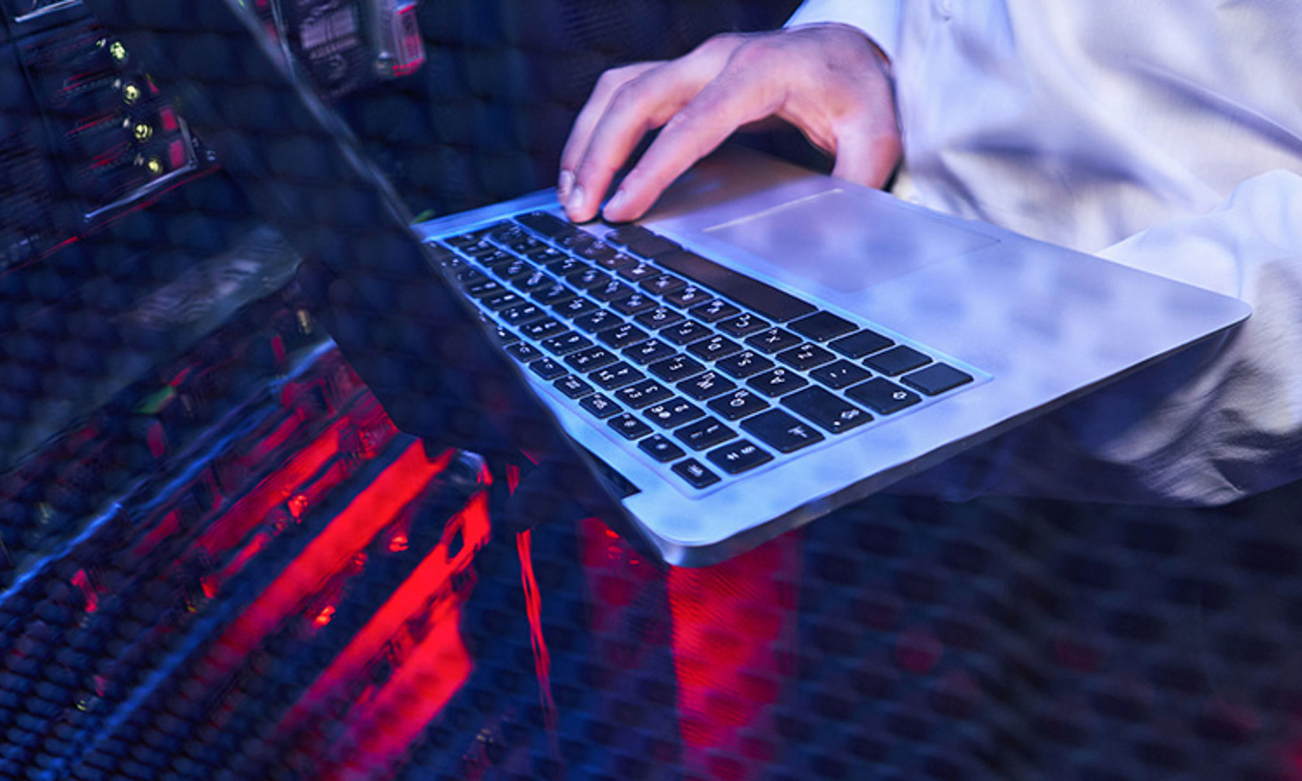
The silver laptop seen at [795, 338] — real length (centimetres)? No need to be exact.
Approximately 31 cm
